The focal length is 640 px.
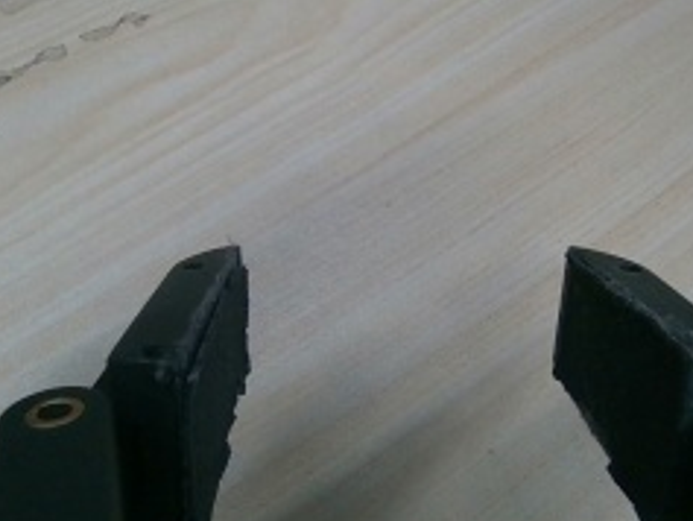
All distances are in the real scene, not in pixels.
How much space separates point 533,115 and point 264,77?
0.232ft

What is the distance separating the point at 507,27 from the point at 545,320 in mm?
86

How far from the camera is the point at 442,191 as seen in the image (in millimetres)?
154

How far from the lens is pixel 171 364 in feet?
0.23

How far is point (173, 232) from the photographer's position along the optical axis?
146 millimetres

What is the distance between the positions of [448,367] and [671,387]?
0.214ft

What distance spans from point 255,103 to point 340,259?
4.8cm

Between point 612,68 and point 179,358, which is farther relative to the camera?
point 612,68

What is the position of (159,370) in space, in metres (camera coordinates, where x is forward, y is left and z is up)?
(0.070, 0.020, -0.012)

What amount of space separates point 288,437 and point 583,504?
2.38 inches

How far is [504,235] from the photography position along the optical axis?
15.0 centimetres

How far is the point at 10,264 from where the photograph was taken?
141 millimetres

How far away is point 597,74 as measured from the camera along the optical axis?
17.1 cm

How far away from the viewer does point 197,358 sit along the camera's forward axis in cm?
7.4

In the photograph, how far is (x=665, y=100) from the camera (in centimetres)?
16.9

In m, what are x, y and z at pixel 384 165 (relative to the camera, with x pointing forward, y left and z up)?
(0.156, -0.009, 0.023)

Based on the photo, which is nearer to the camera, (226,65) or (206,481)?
(206,481)

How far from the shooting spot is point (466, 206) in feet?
0.50

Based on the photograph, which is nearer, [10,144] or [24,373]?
[24,373]

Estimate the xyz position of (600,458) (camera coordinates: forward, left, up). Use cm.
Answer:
(13.0, -5.2, -4.1)

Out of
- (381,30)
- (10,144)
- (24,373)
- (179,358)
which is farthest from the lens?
(381,30)

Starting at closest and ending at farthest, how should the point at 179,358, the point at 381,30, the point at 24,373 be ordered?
the point at 179,358 → the point at 24,373 → the point at 381,30

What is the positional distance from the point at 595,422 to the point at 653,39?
0.13 m
